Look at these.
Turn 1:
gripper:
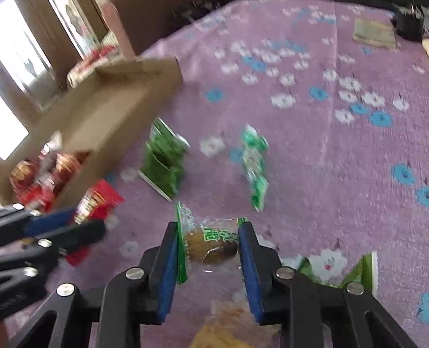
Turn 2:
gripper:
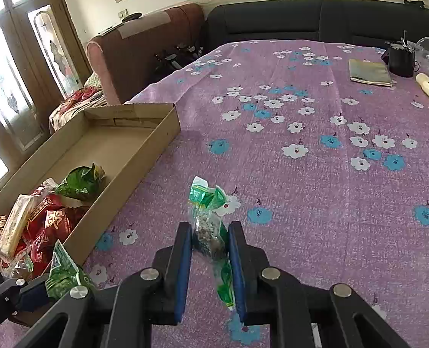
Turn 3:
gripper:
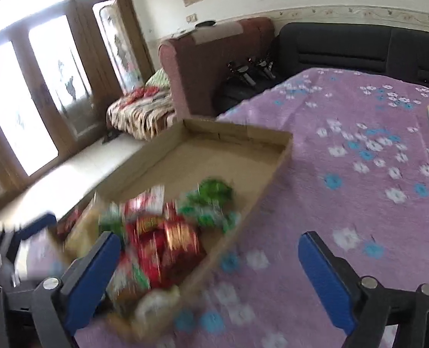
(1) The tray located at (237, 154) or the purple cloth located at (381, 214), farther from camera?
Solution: tray
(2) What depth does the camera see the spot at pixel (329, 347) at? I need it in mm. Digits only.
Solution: 127
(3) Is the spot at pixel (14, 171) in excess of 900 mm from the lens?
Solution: yes
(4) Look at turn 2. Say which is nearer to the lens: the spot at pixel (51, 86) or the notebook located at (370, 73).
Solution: notebook located at (370, 73)
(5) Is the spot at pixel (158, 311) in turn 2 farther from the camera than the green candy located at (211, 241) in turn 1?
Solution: no
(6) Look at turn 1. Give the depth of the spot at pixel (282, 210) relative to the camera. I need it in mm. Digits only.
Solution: 167
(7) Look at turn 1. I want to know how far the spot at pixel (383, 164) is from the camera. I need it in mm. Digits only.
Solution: 161
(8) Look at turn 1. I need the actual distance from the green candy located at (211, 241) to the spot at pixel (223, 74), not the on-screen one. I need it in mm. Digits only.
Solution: 263
